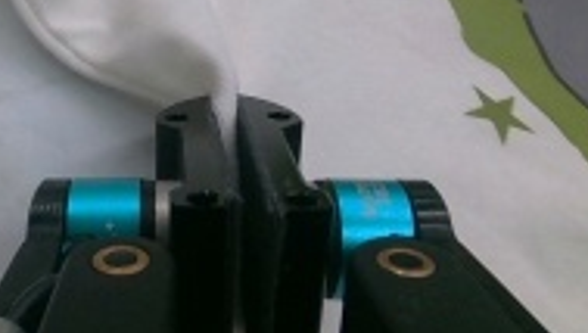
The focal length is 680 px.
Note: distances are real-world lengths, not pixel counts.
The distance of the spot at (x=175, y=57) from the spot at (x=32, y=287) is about 4.6 cm.
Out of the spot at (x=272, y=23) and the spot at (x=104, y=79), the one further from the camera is the spot at (x=272, y=23).
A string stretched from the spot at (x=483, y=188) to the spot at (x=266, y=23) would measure 4.7 cm.
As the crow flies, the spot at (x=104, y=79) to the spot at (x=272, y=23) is 3.6 cm.
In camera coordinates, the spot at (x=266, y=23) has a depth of 12.3 cm.
